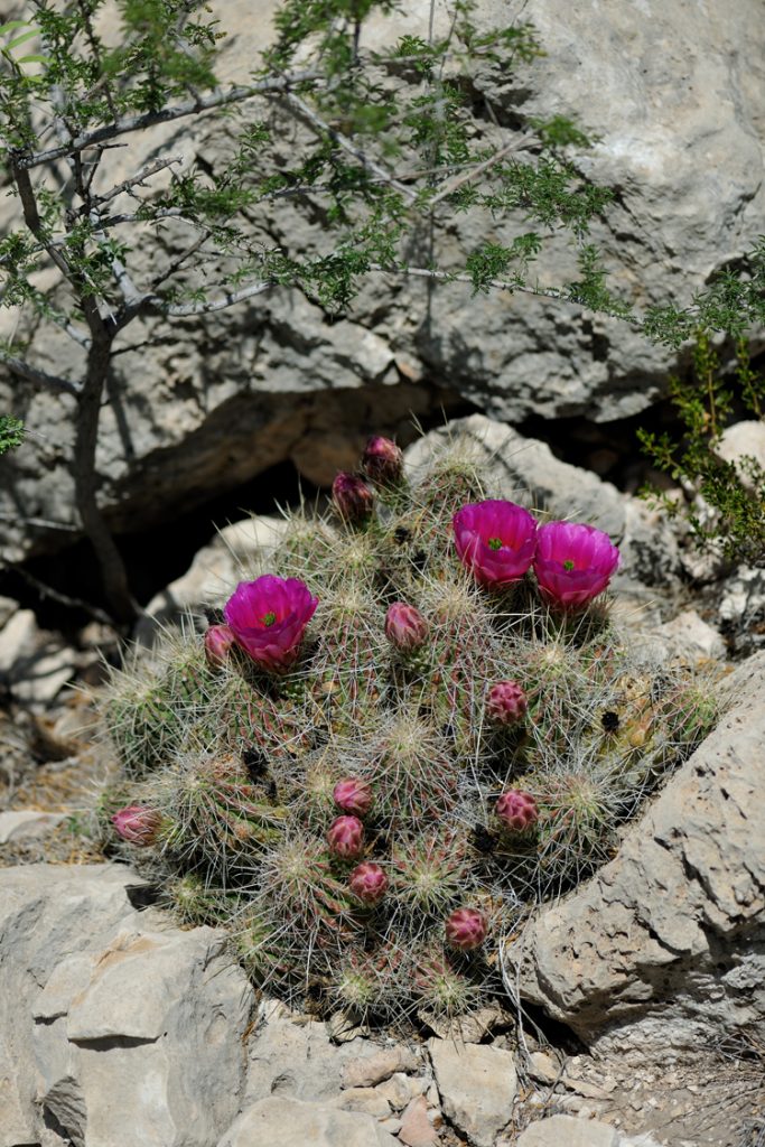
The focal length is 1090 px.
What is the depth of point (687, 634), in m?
3.666
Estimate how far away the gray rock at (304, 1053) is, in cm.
295.9
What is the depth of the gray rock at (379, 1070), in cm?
291.4
